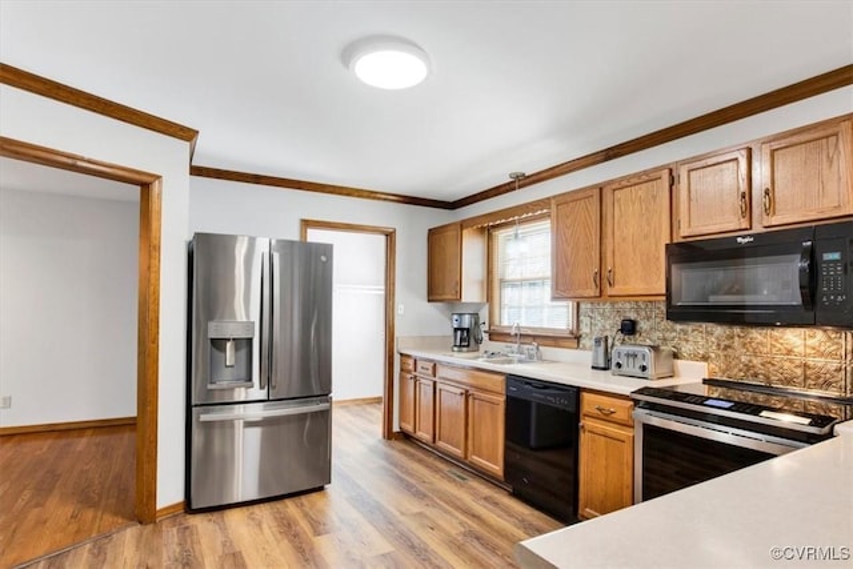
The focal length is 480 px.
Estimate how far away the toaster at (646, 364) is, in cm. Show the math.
Edge pixels: (611, 359), (674, 364)
True size ≈ 37.5 cm
Size in the image = √((674 - 611)² + (364 - 359)²) = 63 px
Depth = focal length · true size / size in the image = 480 · 37.5 / 63 = 285.7 cm
